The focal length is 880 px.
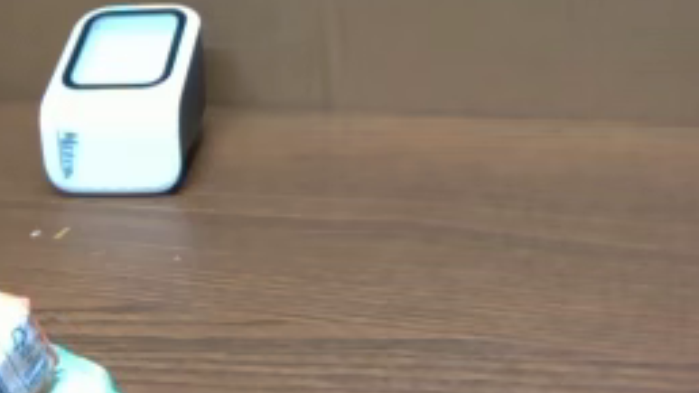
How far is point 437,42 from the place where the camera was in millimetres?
625

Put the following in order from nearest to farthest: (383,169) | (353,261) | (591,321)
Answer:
(591,321)
(353,261)
(383,169)

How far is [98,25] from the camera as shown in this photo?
587mm

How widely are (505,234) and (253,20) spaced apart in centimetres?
26.6

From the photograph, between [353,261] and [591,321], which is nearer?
[591,321]

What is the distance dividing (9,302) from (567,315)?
0.942 ft

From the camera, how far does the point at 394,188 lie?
54.9cm

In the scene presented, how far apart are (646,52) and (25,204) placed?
0.420 metres

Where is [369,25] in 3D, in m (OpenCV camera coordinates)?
(0.014, -0.123, 0.629)

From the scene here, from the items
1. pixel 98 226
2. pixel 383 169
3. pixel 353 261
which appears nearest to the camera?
pixel 353 261

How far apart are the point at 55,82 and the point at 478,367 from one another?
12.60 inches

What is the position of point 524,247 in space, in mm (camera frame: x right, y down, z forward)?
(93, 27, 484)

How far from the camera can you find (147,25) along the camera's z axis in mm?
584

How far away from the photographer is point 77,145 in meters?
0.536

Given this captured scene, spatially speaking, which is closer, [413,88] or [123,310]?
[123,310]

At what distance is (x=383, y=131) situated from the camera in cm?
62.6

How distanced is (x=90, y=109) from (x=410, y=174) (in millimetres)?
204

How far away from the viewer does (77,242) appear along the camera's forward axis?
505mm

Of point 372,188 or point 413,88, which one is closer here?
point 372,188

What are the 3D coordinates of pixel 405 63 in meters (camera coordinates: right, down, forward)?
(0.039, -0.097, 0.639)

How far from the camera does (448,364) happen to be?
0.400 meters

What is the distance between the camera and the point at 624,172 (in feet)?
1.828

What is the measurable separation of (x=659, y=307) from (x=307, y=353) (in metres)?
0.170
